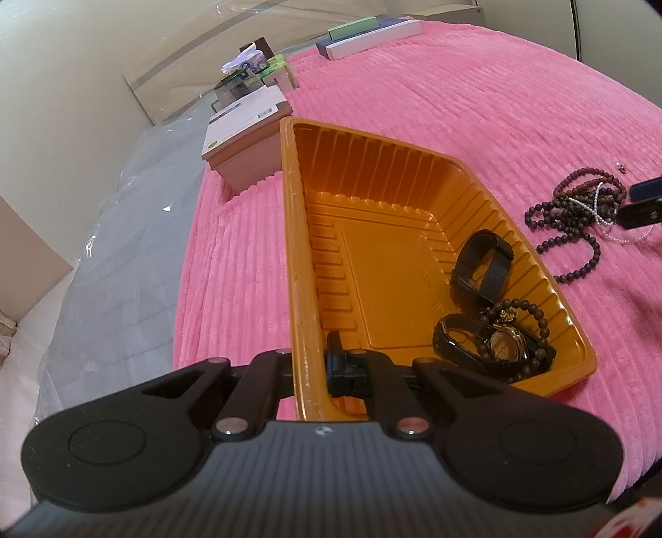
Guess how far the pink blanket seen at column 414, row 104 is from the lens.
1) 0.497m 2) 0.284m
1)

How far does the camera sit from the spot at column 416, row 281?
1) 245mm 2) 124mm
1)

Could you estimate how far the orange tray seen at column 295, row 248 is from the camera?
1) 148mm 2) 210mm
1)

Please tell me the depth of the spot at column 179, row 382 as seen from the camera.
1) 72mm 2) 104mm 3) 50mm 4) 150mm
1)

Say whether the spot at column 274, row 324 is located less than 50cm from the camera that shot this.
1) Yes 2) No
1)

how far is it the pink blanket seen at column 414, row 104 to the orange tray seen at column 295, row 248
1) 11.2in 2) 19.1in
2)

